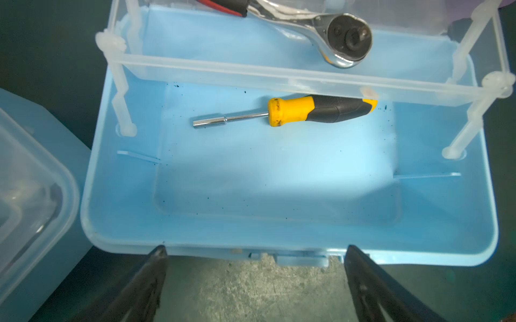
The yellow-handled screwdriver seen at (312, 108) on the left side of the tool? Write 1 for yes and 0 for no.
0
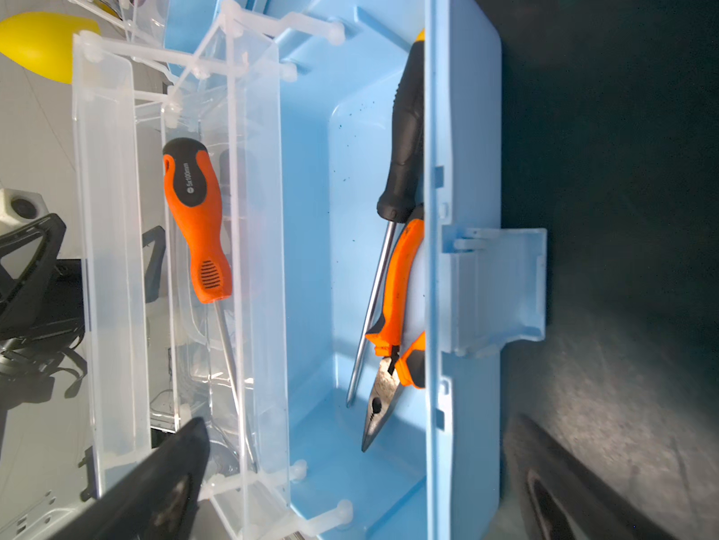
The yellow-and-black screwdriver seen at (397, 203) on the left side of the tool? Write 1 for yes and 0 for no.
0
